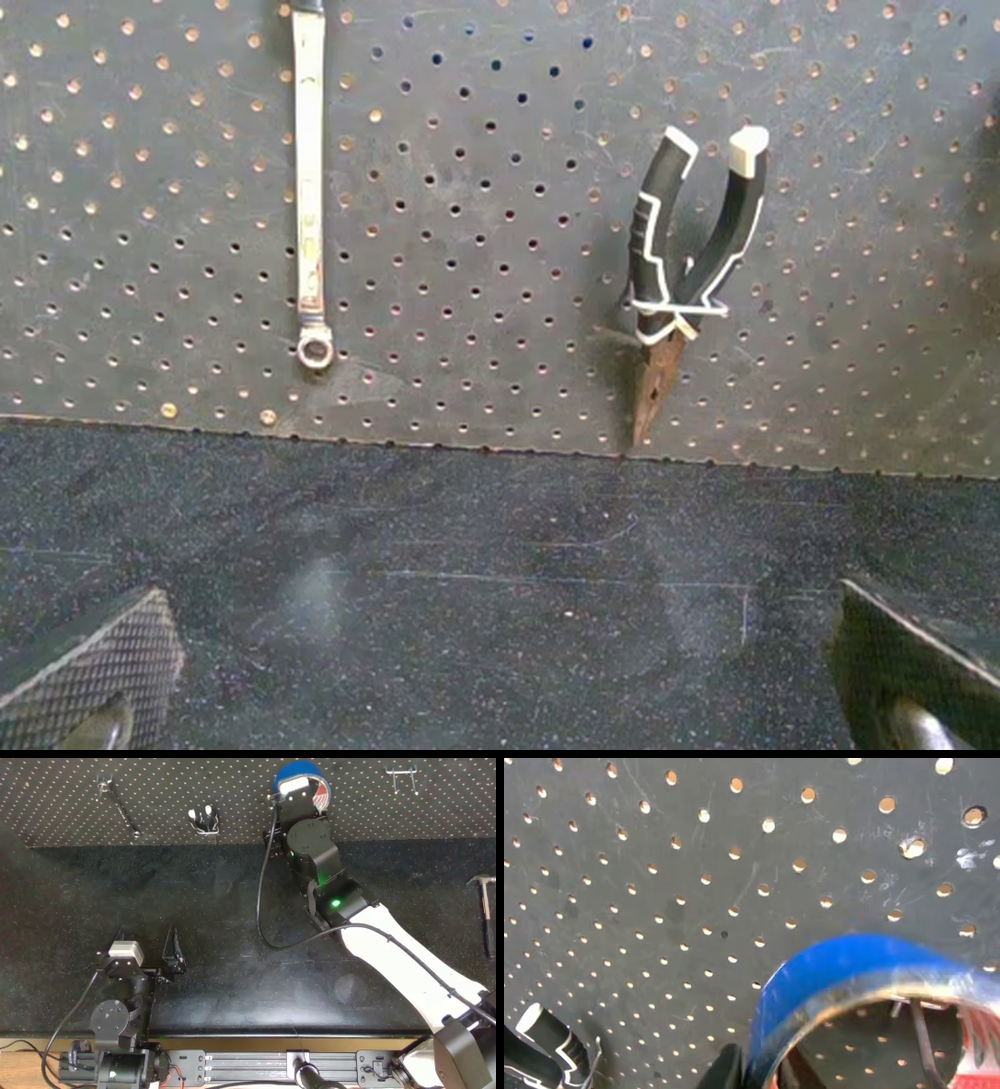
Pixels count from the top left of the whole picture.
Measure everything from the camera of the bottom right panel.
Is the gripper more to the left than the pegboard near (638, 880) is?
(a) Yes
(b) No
b
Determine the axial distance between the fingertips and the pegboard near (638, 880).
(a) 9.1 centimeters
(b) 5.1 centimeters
a
